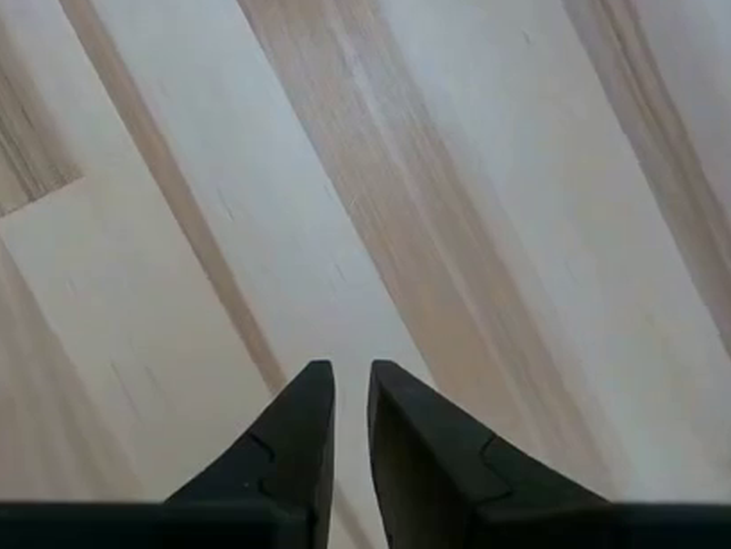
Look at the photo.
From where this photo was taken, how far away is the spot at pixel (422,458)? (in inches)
3.0in
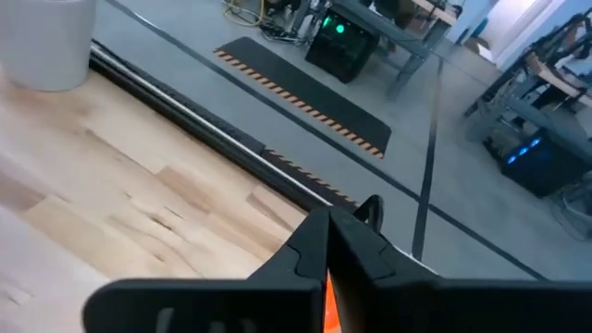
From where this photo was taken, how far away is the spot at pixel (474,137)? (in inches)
125.3in
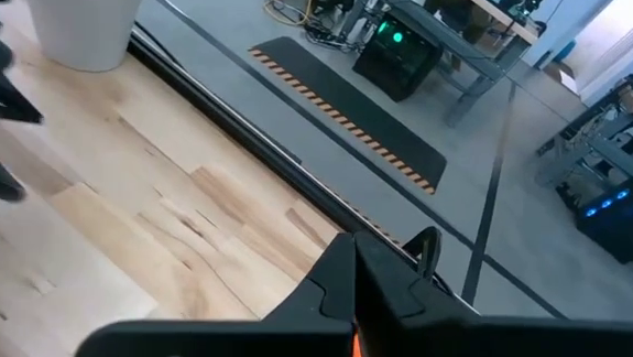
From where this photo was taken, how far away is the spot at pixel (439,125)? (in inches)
113.9in
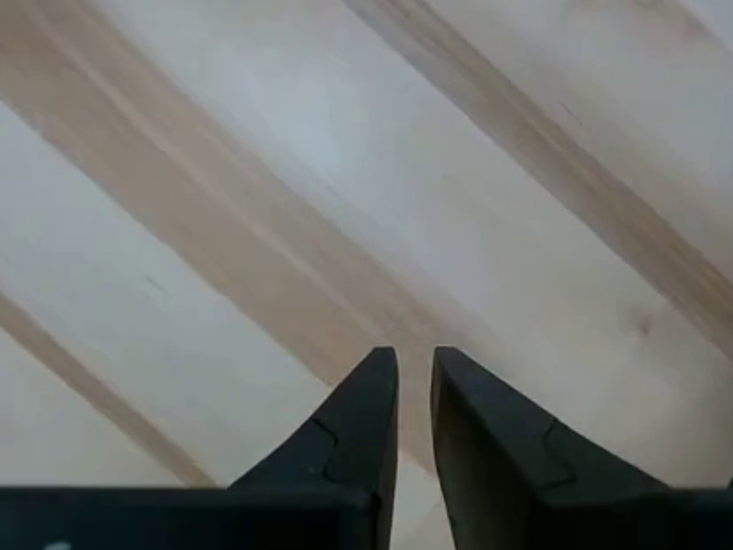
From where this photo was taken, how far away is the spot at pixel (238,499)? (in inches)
1.3in
